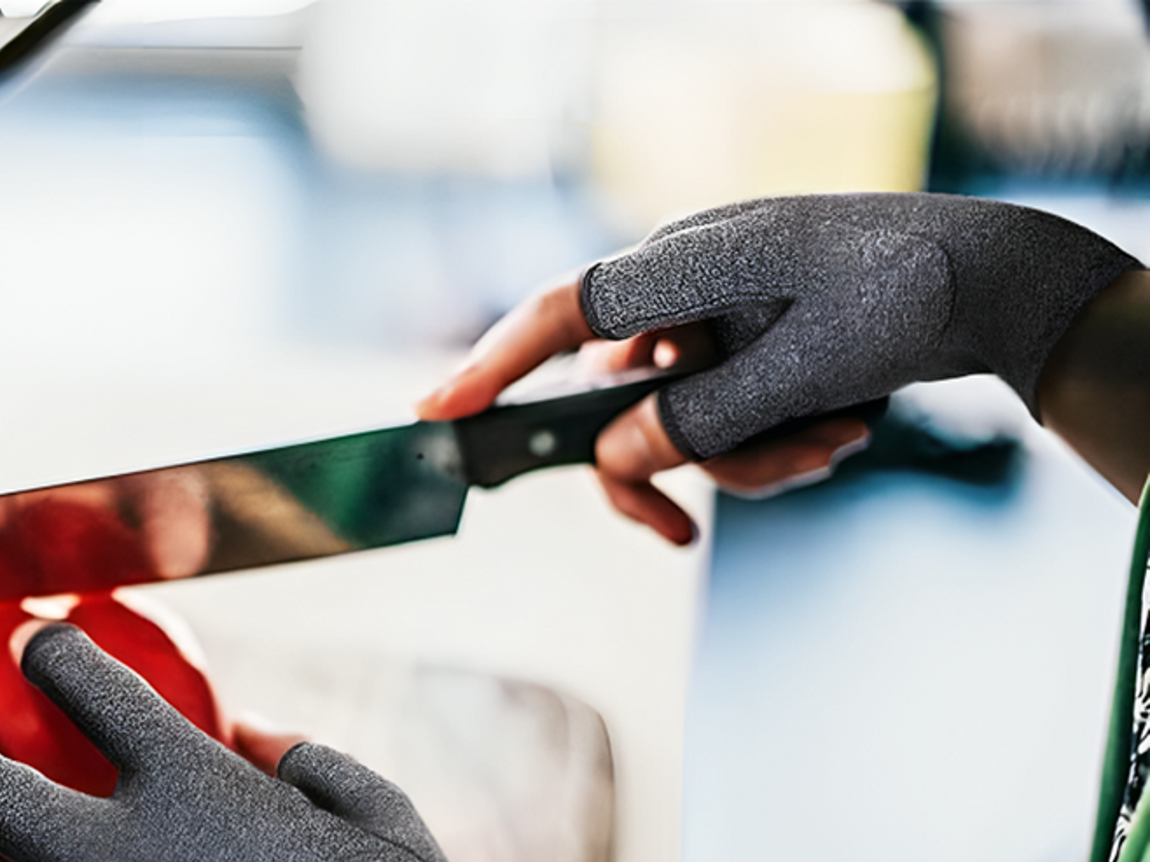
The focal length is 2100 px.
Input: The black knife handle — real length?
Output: 12.4 cm or so.
